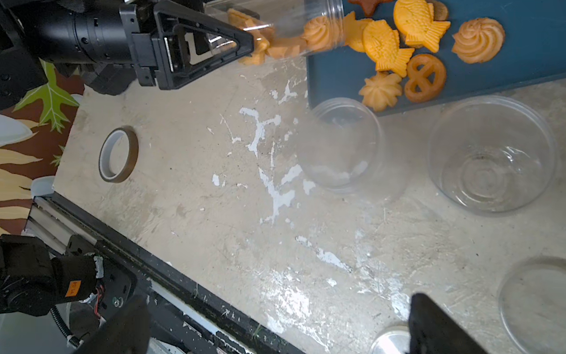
- point (x=136, y=7) camera depth: 8.6 inches
- camera range to point (x=263, y=69): 16.0 inches
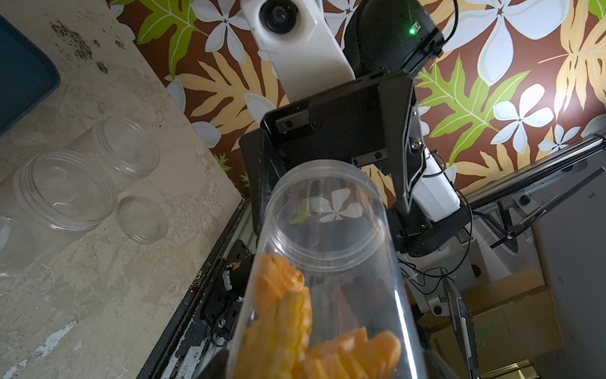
- point (x=311, y=110) camera depth: 7.9 inches
- camera range to point (x=42, y=142): 14.5 inches
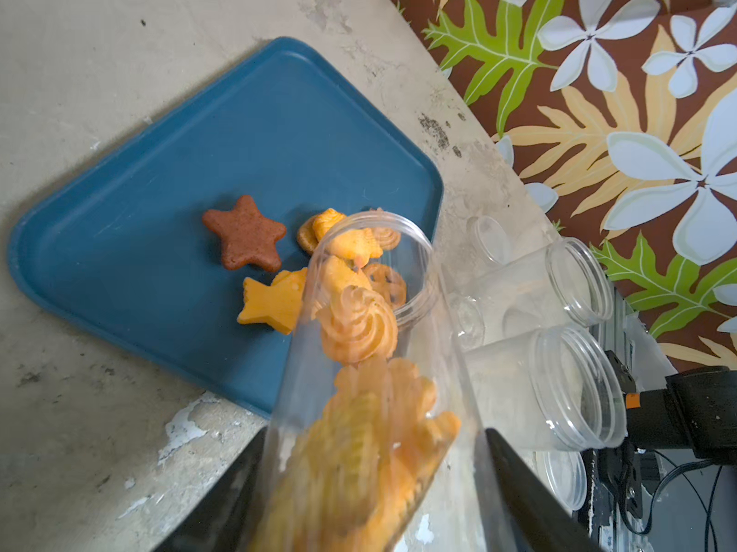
- point (x=186, y=167) camera depth: 8.2 inches
- camera range to point (x=230, y=505): 2.7 inches
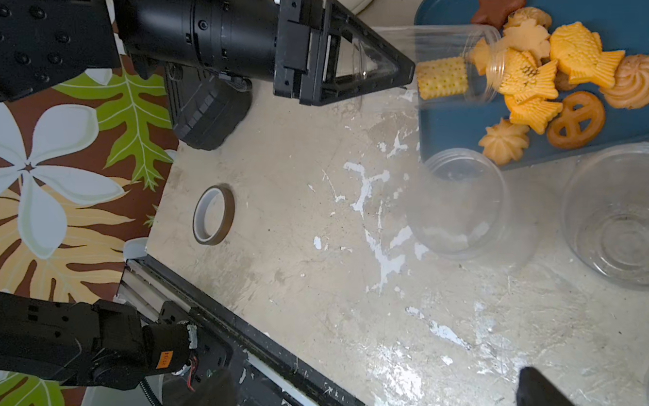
- point (x=177, y=346) camera depth: 19.5 inches
- camera range to point (x=305, y=22): 8.6 inches
